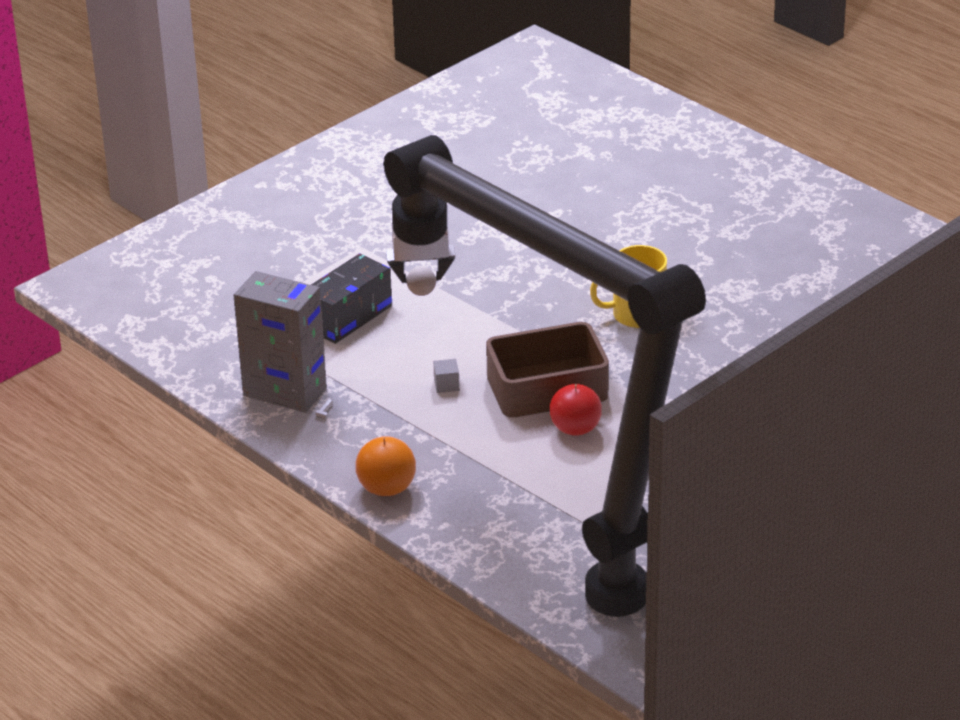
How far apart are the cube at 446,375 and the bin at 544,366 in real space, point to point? Just about 0.15 m.
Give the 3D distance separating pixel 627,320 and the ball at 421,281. Best guess: 0.47 m.
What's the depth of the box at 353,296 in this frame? About 3.80 m.
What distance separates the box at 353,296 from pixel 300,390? ~0.20 m
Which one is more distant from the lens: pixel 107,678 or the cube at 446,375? It would be pixel 107,678.
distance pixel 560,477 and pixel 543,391 It's about 0.15 m.
